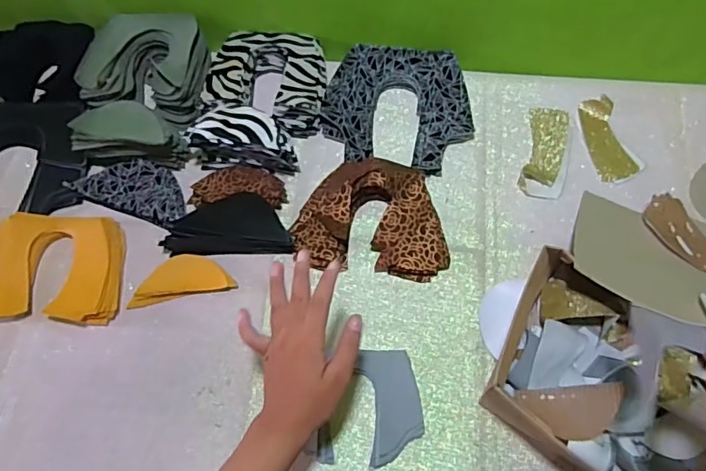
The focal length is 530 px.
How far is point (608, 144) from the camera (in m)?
0.686
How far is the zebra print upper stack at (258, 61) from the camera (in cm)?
72.0
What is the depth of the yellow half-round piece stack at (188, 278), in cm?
62.2
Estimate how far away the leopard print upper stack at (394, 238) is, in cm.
64.2
